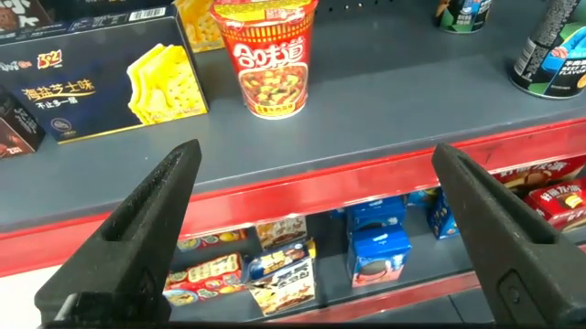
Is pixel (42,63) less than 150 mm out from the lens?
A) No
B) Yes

A)

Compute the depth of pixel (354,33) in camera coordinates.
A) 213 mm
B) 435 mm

B)

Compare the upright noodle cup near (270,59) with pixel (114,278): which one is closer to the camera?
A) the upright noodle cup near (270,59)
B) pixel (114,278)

B)

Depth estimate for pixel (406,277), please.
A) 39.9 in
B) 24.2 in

B)

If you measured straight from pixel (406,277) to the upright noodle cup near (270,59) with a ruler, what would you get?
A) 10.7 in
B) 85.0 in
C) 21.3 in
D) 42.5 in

C)

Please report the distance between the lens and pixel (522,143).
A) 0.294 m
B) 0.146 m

A)

